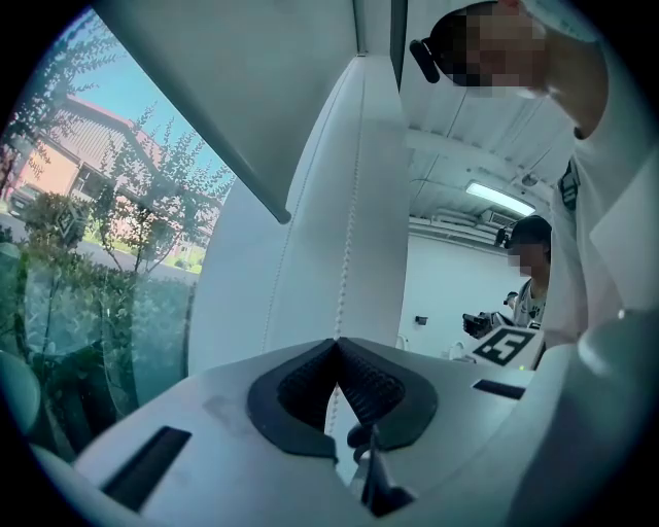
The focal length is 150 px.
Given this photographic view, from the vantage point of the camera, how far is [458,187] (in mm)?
1564

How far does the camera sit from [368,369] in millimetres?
69

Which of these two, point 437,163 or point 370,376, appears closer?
point 370,376

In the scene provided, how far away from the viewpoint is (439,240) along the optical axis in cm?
233.8

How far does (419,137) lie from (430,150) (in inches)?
6.71

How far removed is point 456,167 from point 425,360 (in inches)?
85.88

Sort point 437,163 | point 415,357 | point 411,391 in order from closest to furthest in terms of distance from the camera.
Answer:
point 411,391 < point 415,357 < point 437,163

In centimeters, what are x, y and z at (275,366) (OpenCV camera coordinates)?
(-2.8, 5.0, 6.5)

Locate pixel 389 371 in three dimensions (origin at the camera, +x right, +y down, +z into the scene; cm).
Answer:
(2.6, 4.9, 6.0)

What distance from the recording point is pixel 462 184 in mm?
1491

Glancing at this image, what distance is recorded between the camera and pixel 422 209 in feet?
7.214

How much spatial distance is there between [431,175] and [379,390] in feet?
7.343

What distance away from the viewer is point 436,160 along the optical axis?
1.342m

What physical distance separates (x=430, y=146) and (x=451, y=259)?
1.886m

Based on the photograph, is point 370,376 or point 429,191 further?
point 429,191

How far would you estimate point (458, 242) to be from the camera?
7.316 ft

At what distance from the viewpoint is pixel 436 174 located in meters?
1.524

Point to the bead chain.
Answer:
(349,236)
